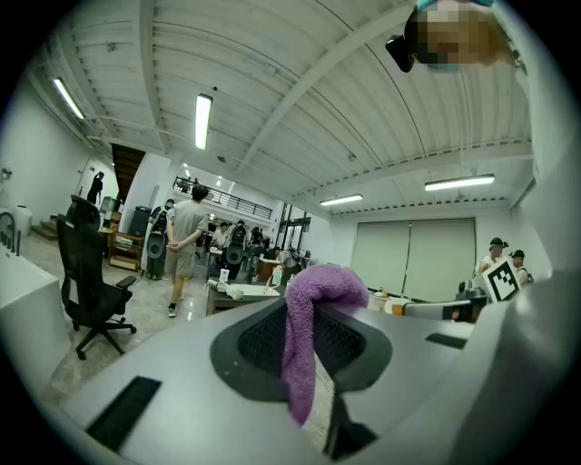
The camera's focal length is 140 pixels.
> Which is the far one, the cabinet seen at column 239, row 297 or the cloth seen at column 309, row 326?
the cabinet
